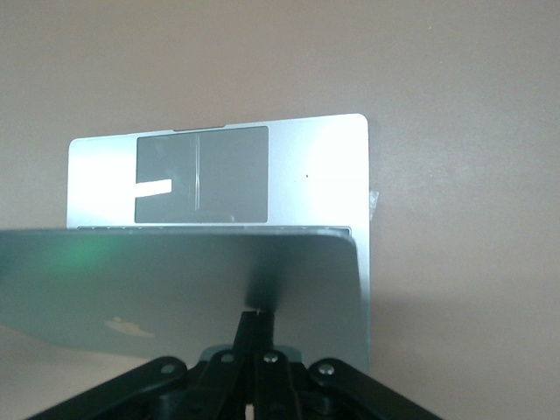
What's the camera's distance to the lid at pixel (174, 280)?
Answer: 150 mm.
Looking at this photo, what's the depth of the point at (474, 15)?
Answer: 267 mm.
distance from the lid at pixel (174, 280) to the apple logo at pixel (127, 327)?
Answer: 112 mm.
Tell me the distance from the camera to the apple logo at pixel (127, 327).
Answer: 231 mm.
